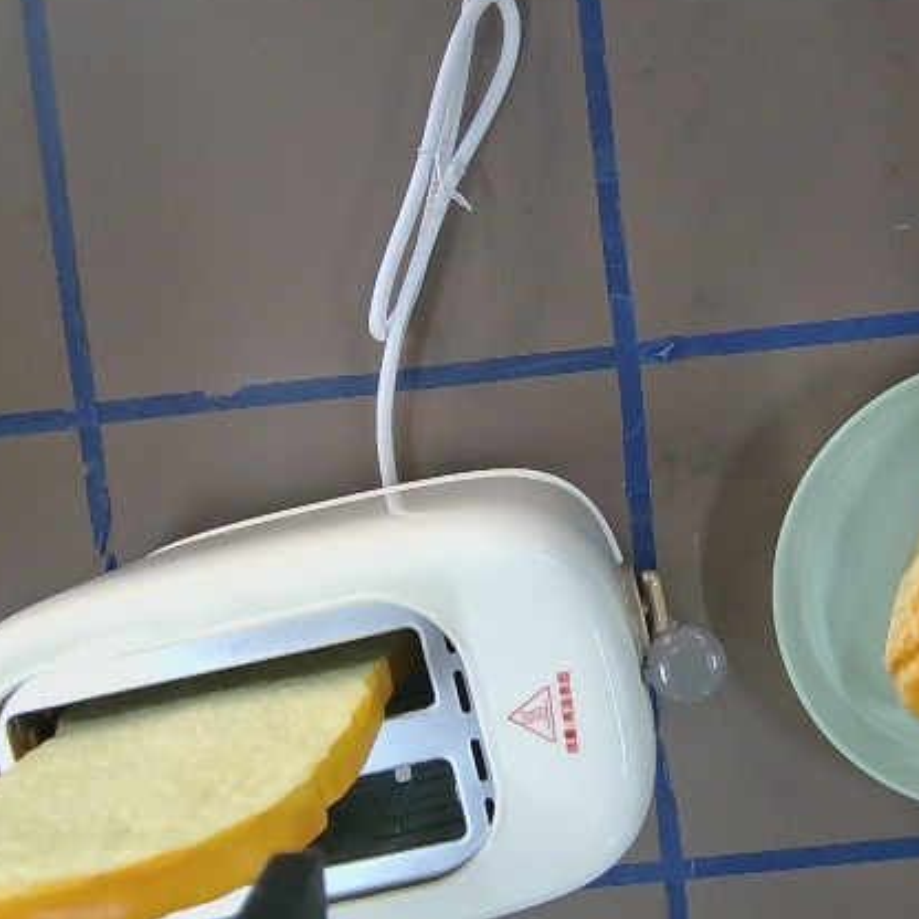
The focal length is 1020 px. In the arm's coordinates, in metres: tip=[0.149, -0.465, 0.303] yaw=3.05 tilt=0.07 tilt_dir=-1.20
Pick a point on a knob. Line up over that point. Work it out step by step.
Knob: at (688, 663)
Spot straight below the gripper: (611, 678)
Error right in the image ≈ 0.024 m
Error up in the image ≈ 0.001 m
Image right, in the arm's axes = (cos(yaw), sin(yaw)) = (cos(3.05), sin(3.05)) = (-0.996, 0.091)
Image up, in the arm's axes = (-sin(yaw), cos(yaw)) = (-0.091, -0.996)
Move = error right × image right + error up × image up = 0.024 × (-0.996, 0.091) + 0.001 × (-0.091, -0.996) = (-0.024, 0.001) m
Goal = tip + move = (0.149, -0.465) + (-0.024, 0.001) = (0.125, -0.464) m
Distance to move = √((-0.024)² + 0.001²) = 0.024 m
Lined up already (within 0.02 m)? 0.024 ≥ 0.02, so no
